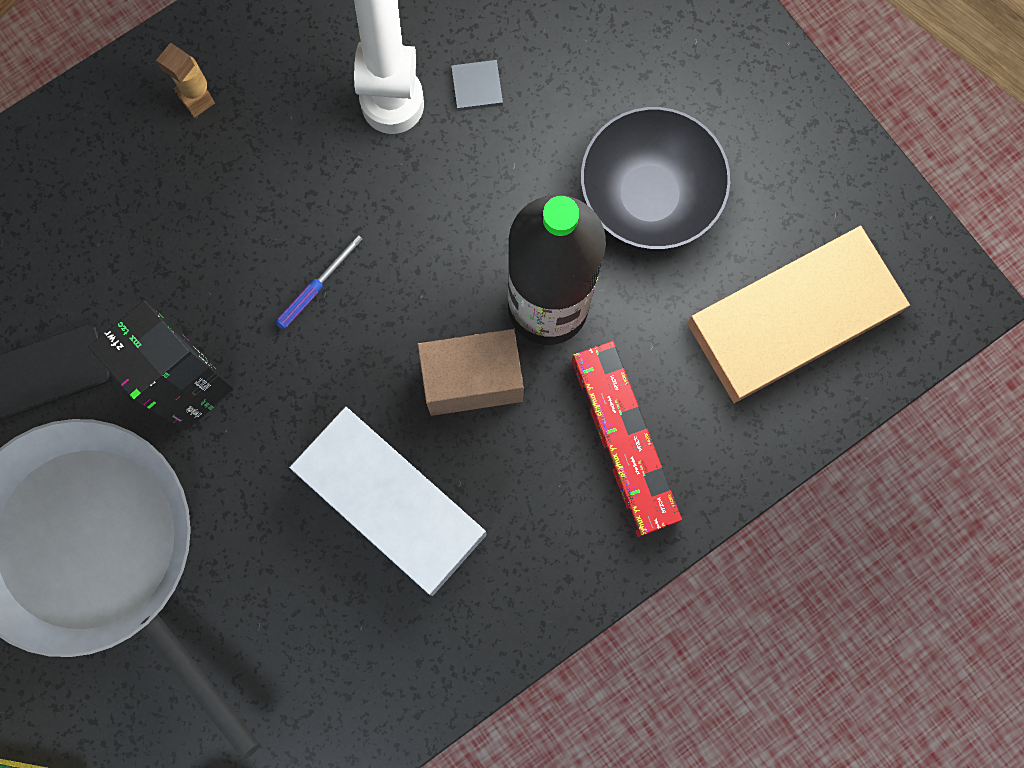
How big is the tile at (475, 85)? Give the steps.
Physical size: about 5.0 cm
Edge pixels: (454, 88), (499, 82)
Apparent size = sqrt((499 - 454)^2 + (88 - 82)^2) = 45 px
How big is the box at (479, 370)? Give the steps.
Physical size: about 9.8 cm
Edge pixels: (423, 379), (519, 365)
Apparent size = sqrt((519 - 423)^2 + (379 - 365)^2) = 97 px
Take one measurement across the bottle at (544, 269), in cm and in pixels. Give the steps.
Physical size: about 8.4 cm
Edge pixels: (508, 268), (599, 271)
Apparent size = sqrt((599 - 508)^2 + (271 - 268)^2) = 91 px
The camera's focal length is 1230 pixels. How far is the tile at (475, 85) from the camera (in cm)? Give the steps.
Depth = focal length * physical size / apparent size = 1230 * 5.0 / 45 = 136.7 cm
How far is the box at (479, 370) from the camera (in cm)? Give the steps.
Depth = focal length * physical size / apparent size = 1230 * 9.8 / 97 = 124.3 cm
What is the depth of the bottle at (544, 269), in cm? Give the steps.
Depth = focal length * physical size / apparent size = 1230 * 8.4 / 91 = 113.5 cm
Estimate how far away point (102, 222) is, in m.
1.356
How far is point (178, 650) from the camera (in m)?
1.221
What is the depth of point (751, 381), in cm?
129.1
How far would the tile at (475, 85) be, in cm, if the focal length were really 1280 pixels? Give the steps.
Depth = focal length * physical size / apparent size = 1280 * 5.0 / 45 = 142.2 cm
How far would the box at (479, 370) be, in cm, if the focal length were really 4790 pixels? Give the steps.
Depth = focal length * physical size / apparent size = 4790 * 9.8 / 97 = 483.9 cm
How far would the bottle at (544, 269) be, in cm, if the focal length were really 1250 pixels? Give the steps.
Depth = focal length * physical size / apparent size = 1250 * 8.4 / 91 = 115.4 cm
